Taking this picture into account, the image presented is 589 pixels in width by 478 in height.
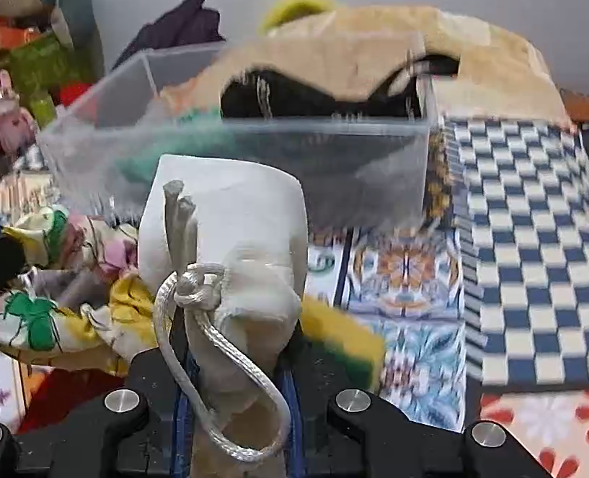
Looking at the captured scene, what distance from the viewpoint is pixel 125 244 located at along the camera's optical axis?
176 mm

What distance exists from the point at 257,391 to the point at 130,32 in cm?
193.2

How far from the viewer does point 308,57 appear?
349 mm

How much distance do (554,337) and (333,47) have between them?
0.27 metres

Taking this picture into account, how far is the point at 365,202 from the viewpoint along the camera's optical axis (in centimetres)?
25.1

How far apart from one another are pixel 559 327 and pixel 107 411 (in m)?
0.21

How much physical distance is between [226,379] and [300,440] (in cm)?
2.2

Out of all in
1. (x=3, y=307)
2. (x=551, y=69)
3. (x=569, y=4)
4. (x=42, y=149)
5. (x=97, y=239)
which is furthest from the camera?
(x=551, y=69)

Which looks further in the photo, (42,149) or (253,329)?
(42,149)

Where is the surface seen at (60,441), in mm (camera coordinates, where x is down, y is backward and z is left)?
(35, -62, 38)

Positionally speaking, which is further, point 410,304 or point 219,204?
point 410,304

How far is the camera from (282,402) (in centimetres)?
8.3

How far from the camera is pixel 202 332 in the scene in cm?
8.6

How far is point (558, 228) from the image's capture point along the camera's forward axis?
0.24 meters

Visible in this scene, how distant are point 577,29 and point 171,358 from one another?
73.01 inches

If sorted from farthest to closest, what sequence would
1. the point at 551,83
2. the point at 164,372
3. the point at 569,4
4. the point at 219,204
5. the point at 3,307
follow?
the point at 569,4
the point at 551,83
the point at 3,307
the point at 219,204
the point at 164,372

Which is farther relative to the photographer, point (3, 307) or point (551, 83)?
point (551, 83)

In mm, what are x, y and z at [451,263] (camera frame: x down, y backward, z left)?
(15, -240, -88)

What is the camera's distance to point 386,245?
256 millimetres

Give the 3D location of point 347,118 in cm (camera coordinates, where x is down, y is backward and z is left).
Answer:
(-6.1, -22.3, -2.8)

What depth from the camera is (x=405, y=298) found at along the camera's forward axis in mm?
227

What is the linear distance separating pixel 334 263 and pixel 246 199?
14.4 centimetres

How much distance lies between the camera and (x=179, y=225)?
0.332ft
